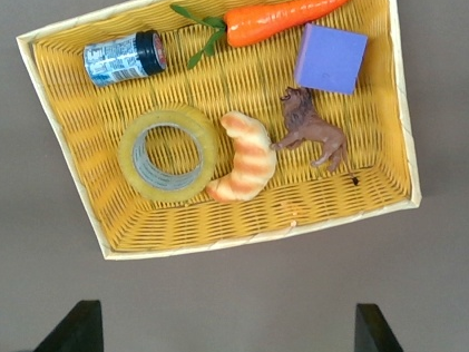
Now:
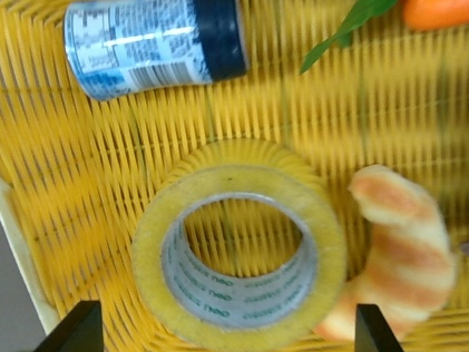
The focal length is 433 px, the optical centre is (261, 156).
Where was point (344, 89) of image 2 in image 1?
[214, 75]
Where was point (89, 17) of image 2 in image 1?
[94, 51]
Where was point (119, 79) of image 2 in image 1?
[108, 77]
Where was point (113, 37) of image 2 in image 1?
[104, 59]
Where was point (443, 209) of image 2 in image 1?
[271, 131]
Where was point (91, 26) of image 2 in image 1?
[95, 55]
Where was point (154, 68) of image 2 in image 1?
[122, 71]
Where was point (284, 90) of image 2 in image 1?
[186, 78]
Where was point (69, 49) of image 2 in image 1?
[86, 65]
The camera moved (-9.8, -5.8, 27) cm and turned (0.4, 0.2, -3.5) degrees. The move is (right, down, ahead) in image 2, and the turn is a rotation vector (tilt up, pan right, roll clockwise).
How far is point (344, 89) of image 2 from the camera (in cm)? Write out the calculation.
In image 1: (214, 75)
Lens distortion: small
With the camera's turn undone = (214, 75) rotated by (-0.4, -0.2, 3.5) degrees = (217, 75)
Parallax in x = 217 - 344 = -127 px
Pixels from centre = 217 - 261 = -44 px
Depth = (focal length * move right - pixels from centre * move ahead) / parallax = (433 * (-9.8) - (-44) * 27) / (-127) = (-4243.4 - (-1188)) / (-127) = -3055.4 / (-127) = 24.1 cm
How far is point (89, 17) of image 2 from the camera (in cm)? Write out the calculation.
In image 1: (94, 51)
Lens distortion: small
With the camera's turn undone = (94, 51) rotated by (-0.4, -0.2, 3.5) degrees = (99, 44)
Parallax in y = 44 - 17 = 27 px
Pixels from centre = 44 - 156 = -112 px
Depth = (focal length * move down - pixels from centre * move ahead) / parallax = (433 * (-5.8) - (-112) * 27) / 27 = (-2511.4 - (-3024)) / 27 = 512.6 / 27 = 19.0 cm
